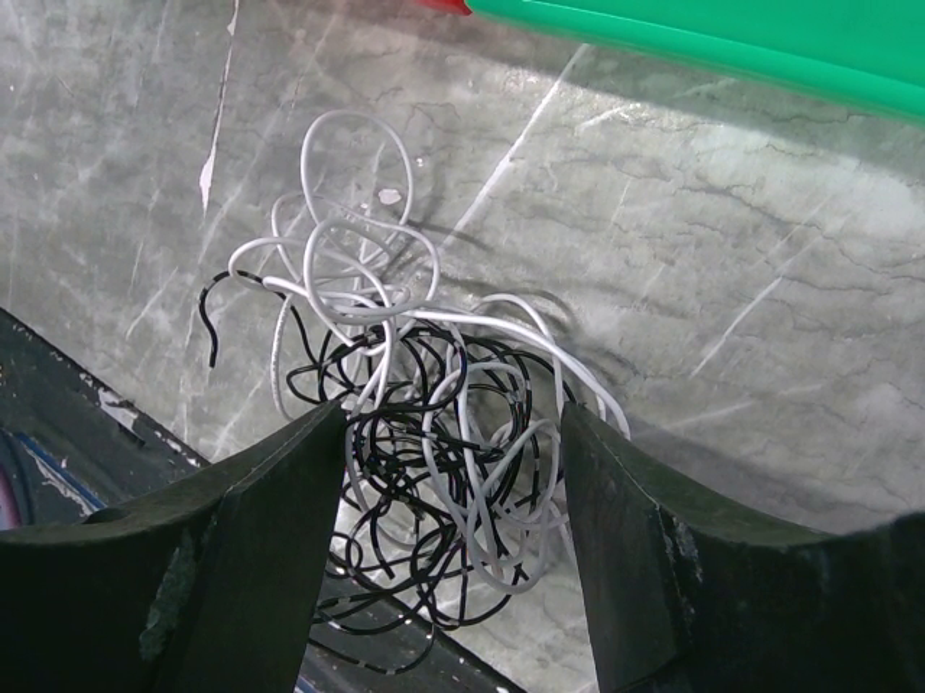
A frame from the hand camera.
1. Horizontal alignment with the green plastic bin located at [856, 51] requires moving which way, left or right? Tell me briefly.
Measured against the claw, the green plastic bin located at [856, 51] lies right.
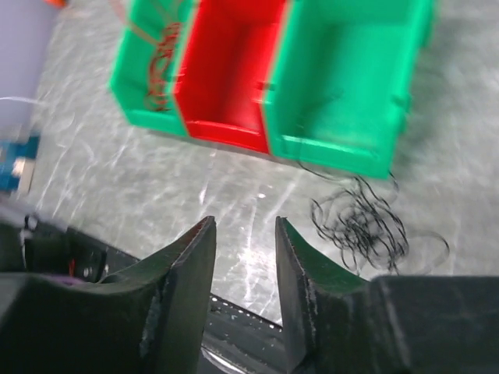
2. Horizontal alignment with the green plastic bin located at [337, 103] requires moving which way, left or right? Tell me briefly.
Measured against the claw, the green plastic bin located at [337, 103] lies right.
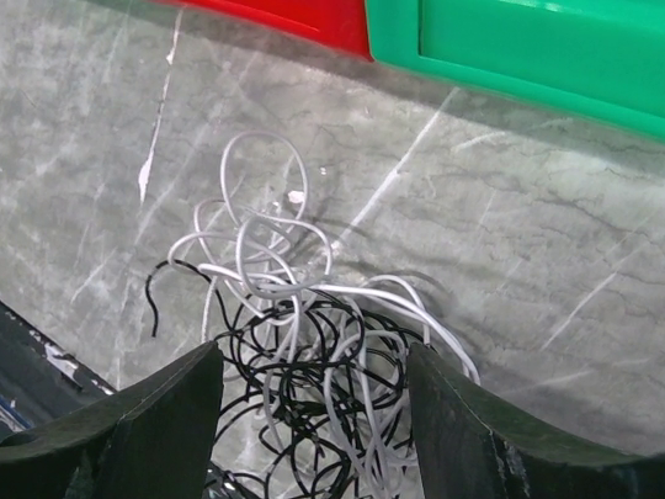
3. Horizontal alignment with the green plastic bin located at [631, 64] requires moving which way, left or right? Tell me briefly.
Measured against the claw, the green plastic bin located at [631, 64] lies right.
